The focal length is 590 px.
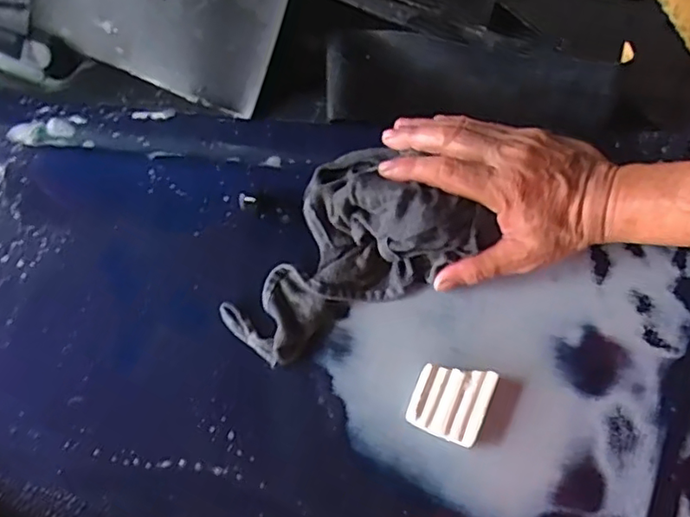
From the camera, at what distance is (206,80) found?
0.528m

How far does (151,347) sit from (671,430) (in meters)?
0.388

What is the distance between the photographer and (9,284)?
0.472m

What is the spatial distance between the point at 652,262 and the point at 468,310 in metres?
0.147

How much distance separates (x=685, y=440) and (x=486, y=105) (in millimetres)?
305

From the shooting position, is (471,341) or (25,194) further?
(25,194)

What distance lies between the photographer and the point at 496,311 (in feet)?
1.449

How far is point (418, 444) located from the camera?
0.421 meters

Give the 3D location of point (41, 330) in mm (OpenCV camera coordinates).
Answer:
(-236, 56, 458)

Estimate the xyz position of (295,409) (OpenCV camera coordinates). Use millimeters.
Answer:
(-36, 111, 432)

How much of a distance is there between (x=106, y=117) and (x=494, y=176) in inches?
12.98

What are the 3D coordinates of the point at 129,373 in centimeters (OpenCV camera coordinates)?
(-16.3, 8.7, 44.5)

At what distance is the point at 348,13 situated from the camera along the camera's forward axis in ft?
1.637

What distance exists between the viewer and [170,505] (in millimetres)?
418

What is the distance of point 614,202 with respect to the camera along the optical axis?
40.5 centimetres

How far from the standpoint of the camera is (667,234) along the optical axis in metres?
0.383

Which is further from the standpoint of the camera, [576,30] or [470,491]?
[576,30]

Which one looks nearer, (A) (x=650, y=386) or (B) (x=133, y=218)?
(A) (x=650, y=386)

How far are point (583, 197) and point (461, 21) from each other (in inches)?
7.58

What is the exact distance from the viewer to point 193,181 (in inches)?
18.91

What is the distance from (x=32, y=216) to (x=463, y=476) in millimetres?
396
